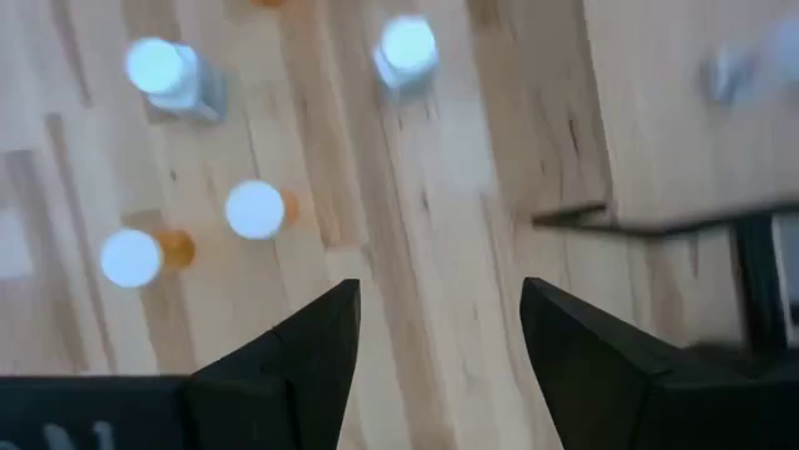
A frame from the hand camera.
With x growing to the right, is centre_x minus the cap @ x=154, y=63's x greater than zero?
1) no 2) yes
2) yes
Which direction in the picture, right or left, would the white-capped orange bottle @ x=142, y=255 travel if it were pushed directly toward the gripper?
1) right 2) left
1) right
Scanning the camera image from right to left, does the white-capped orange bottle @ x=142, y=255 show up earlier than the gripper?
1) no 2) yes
1) no
